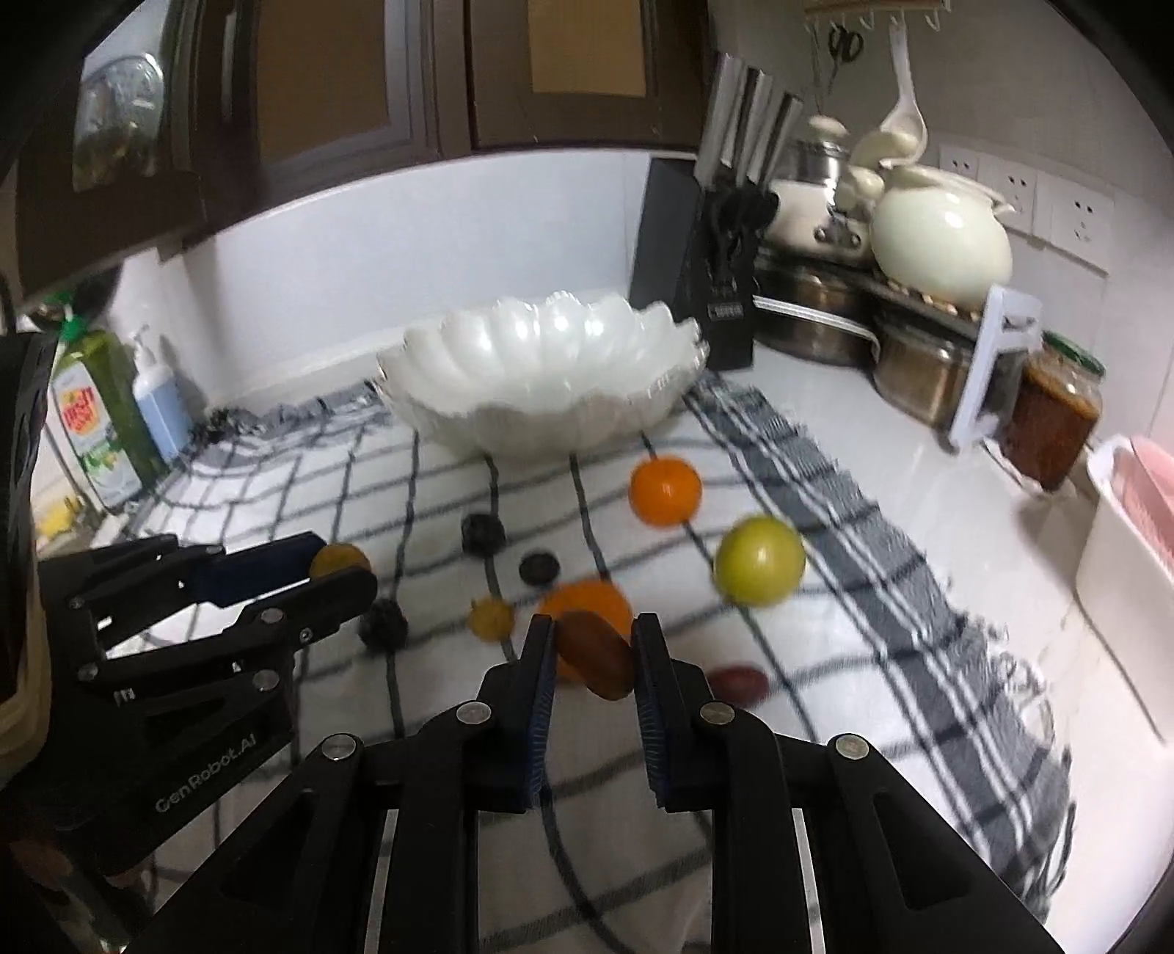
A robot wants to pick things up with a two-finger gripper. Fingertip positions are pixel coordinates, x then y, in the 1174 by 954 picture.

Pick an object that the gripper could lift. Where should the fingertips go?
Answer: [[454, 545], [515, 540]]

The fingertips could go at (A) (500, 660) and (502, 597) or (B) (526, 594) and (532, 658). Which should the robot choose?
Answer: A

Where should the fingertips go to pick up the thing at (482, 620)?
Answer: [[458, 607], [533, 648]]

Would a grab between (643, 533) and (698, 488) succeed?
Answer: Yes

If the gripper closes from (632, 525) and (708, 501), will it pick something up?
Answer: Yes

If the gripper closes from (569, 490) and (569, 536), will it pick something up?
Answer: No

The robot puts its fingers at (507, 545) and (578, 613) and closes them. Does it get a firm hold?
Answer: No

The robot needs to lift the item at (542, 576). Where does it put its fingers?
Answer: [[539, 605], [543, 545]]

